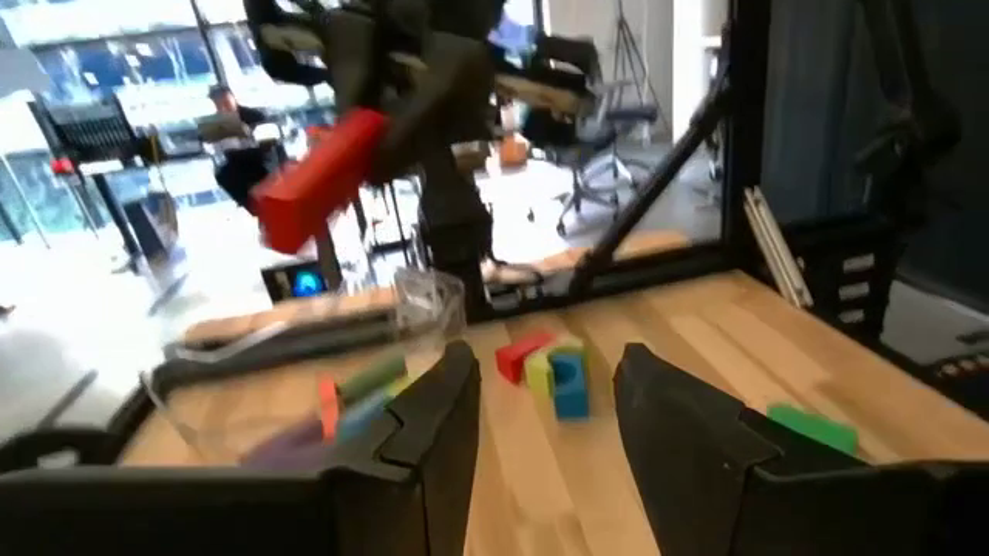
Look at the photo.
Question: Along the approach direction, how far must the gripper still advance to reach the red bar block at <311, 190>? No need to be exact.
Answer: about 5 centimeters

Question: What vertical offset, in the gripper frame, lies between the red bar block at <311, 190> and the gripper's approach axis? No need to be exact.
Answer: up: 3 centimeters

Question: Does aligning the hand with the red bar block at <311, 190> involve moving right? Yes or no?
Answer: no

